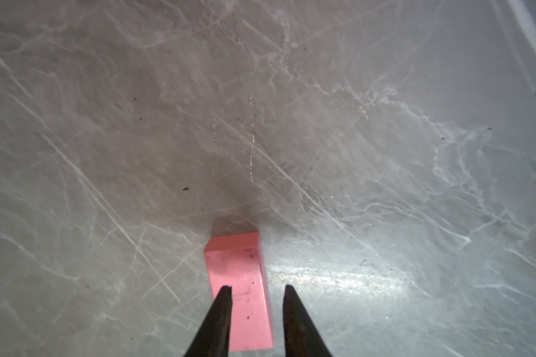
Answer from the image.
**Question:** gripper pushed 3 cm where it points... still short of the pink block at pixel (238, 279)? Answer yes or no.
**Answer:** no

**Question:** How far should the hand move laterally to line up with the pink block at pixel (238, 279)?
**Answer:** Looks like 0.9 cm left.

